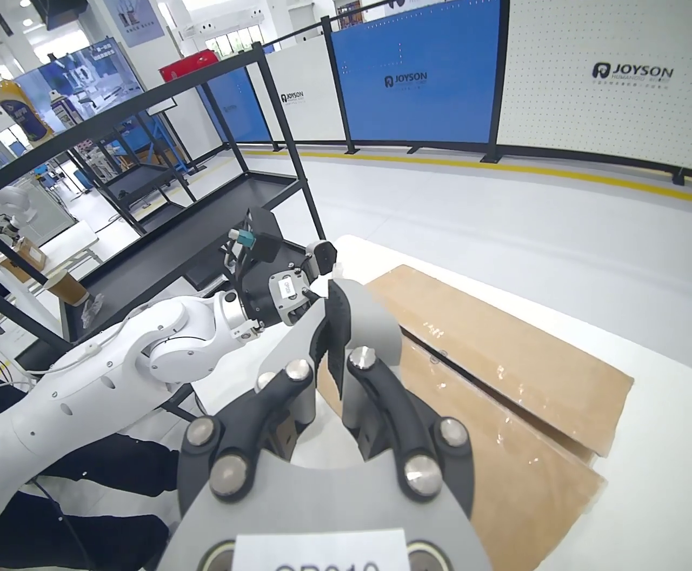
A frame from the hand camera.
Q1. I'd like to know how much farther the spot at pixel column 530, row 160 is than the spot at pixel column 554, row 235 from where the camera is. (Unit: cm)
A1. Approximately 54 centimeters

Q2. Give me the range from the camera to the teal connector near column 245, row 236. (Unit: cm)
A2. Approximately 28 centimeters

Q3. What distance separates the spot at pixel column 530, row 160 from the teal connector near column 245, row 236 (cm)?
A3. Approximately 248 centimeters

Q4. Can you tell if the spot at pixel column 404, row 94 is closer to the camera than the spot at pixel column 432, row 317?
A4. No

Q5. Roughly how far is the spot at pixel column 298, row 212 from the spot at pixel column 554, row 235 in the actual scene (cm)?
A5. Approximately 180 centimeters

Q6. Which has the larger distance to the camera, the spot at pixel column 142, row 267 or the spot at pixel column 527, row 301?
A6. The spot at pixel column 142, row 267

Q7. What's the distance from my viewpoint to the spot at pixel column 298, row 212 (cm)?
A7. Approximately 225 centimeters

